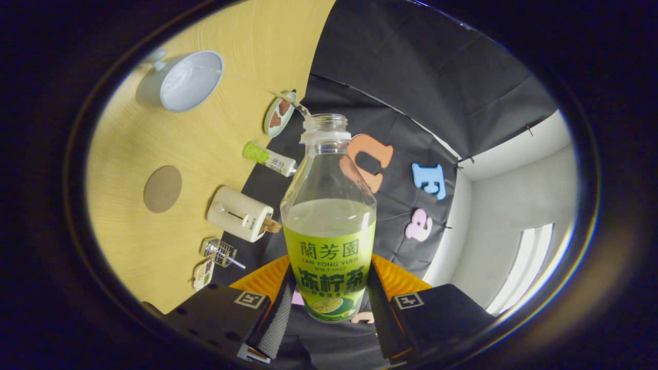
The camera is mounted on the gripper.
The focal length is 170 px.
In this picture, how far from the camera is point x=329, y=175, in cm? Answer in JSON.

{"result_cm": 9.7}

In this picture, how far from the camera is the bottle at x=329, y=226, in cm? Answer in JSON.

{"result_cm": 8.8}

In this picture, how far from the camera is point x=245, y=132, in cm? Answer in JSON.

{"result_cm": 43.0}

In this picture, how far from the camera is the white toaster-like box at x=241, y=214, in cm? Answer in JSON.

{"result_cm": 42.5}

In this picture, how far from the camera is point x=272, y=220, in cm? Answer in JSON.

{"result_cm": 62.8}

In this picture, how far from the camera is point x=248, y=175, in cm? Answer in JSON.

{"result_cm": 65.6}

